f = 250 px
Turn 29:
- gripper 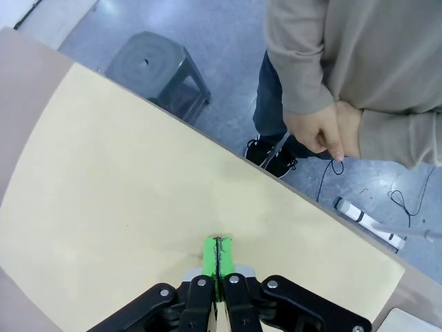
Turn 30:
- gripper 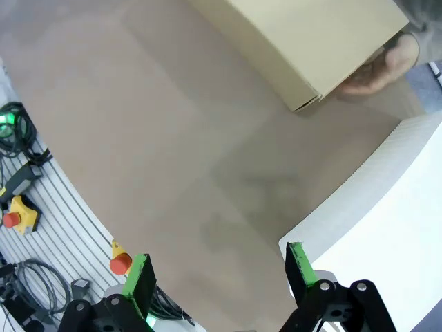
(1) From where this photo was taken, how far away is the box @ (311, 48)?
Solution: It's roughly 9.7 in from the lens.
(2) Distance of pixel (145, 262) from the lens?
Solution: I'd estimate 4.7 in.
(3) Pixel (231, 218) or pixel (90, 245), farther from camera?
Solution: Pixel (90, 245) is further away.
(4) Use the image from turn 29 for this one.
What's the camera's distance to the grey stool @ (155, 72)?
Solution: The camera is 31.9 in from the grey stool @ (155, 72).
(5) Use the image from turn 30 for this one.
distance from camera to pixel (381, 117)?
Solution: That's 14.3 in.
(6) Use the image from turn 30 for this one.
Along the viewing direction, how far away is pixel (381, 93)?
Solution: It's 14.2 in away.
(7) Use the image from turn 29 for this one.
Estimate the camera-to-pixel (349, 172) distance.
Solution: The camera is 46.3 in from pixel (349, 172).
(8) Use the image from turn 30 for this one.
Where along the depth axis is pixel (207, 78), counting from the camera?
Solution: It's 14.6 in away.
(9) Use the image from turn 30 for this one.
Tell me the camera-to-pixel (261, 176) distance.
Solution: Roughly 14.9 in from the viewpoint.
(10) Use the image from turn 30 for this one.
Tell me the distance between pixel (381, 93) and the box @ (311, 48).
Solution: Around 8.4 in, point to point.
